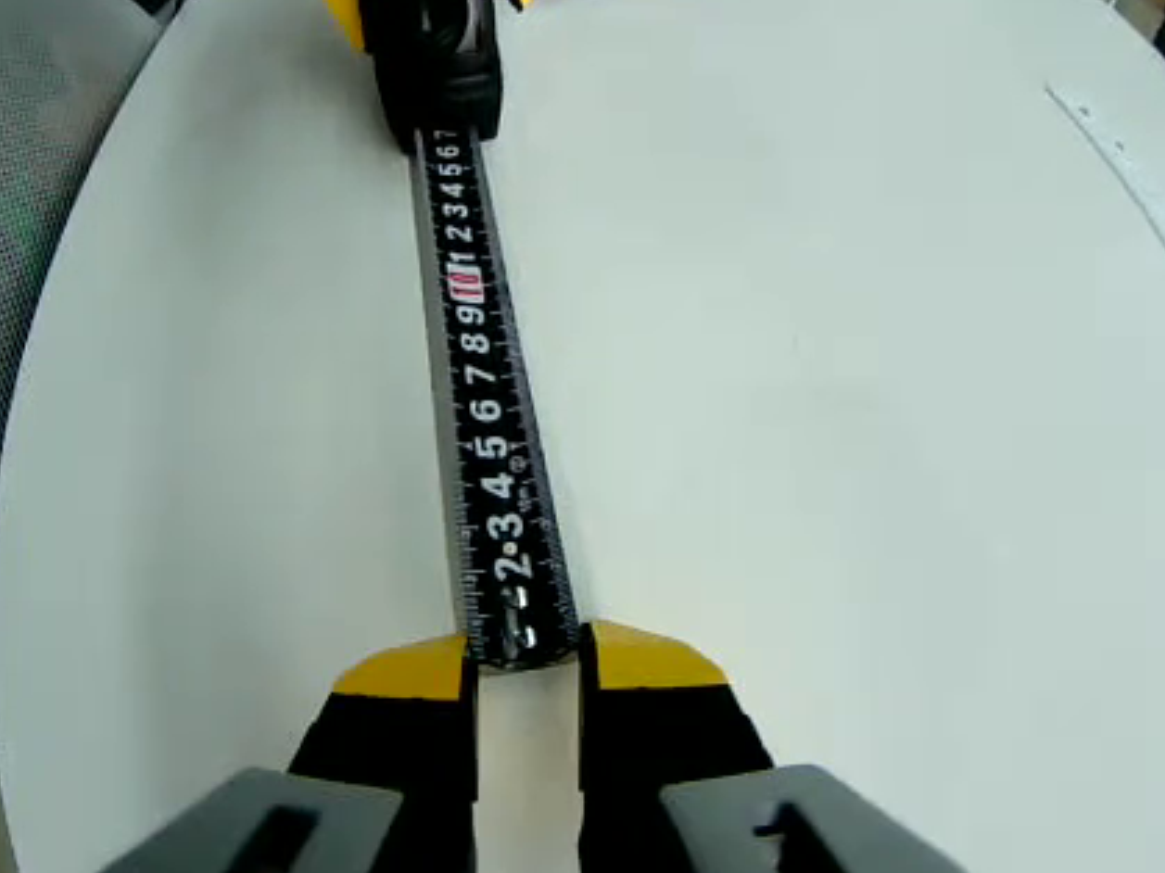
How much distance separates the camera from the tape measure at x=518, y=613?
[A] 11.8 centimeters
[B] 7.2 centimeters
[A] 11.8 centimeters
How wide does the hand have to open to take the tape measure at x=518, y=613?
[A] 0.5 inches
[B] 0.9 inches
[B] 0.9 inches
